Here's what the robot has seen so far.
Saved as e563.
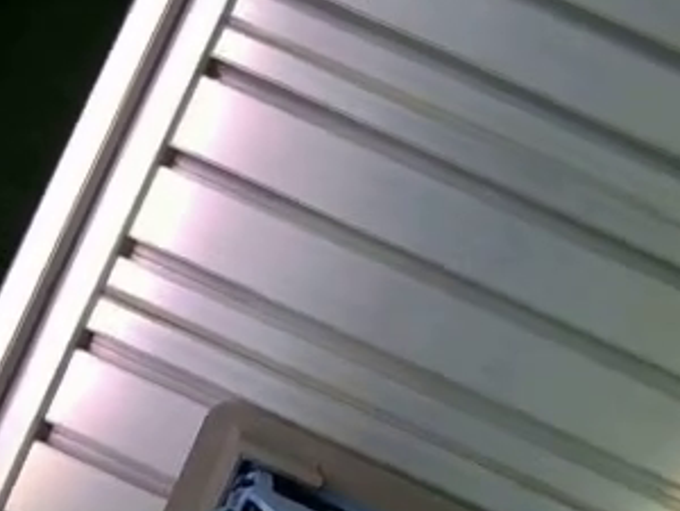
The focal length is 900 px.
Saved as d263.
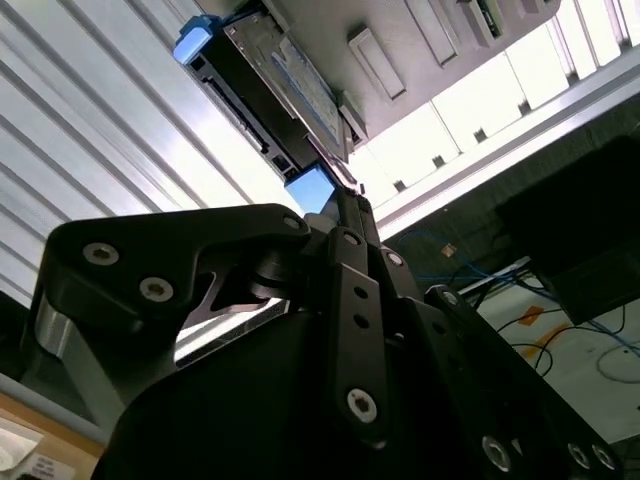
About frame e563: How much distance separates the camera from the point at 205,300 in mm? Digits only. 352
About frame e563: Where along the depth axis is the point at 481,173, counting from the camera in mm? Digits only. 366
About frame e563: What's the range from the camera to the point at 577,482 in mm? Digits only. 352
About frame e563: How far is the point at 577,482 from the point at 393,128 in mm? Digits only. 157
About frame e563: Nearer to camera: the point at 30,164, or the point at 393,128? point at 393,128
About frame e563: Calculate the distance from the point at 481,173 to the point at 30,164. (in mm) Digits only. 912
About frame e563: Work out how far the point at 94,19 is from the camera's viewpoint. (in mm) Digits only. 1186
